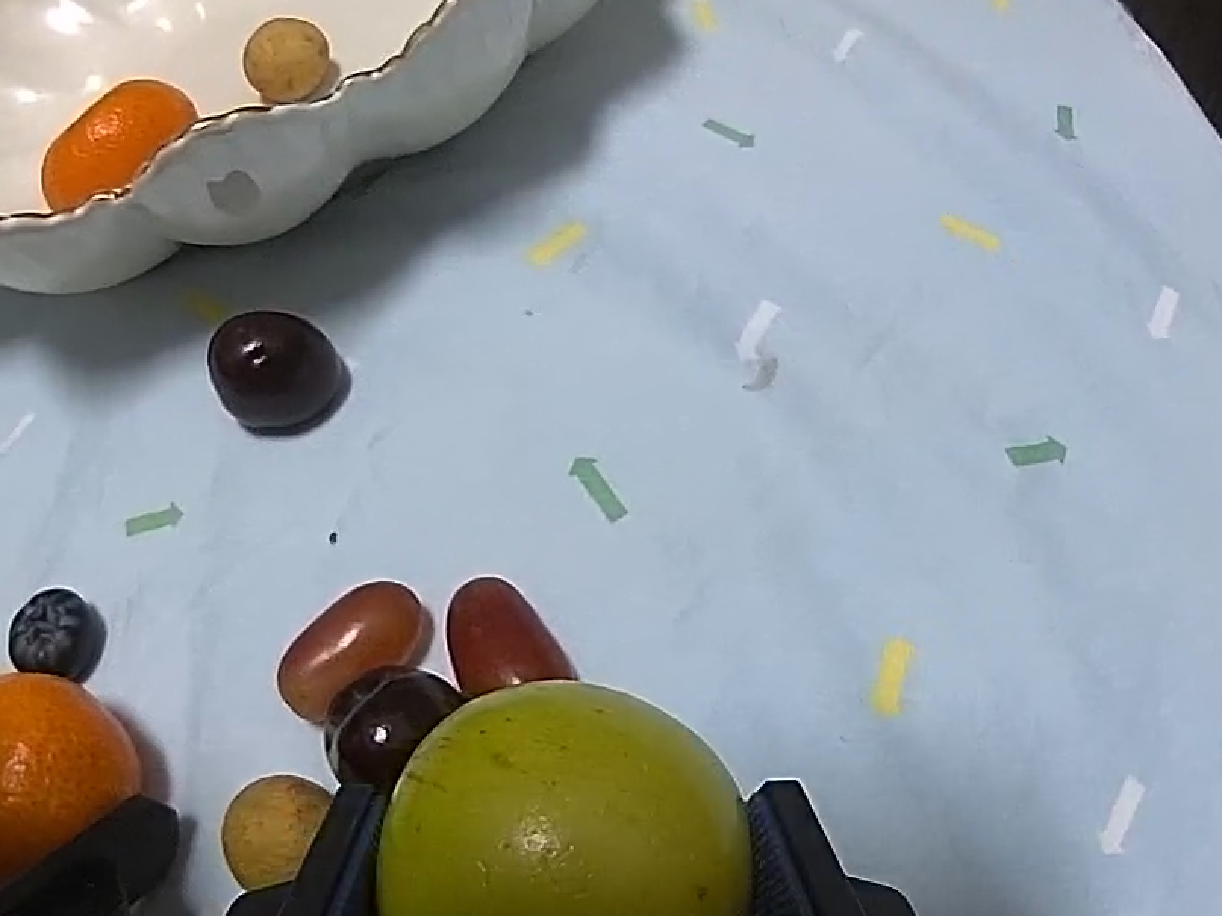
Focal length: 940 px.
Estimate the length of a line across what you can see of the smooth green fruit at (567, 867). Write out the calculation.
Physical size ≈ 4.2 cm
Edges: (377, 867), (750, 867)
Apparent size = 750 - 377 = 373 px
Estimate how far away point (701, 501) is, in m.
0.18
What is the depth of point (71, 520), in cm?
20.3
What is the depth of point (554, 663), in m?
0.16
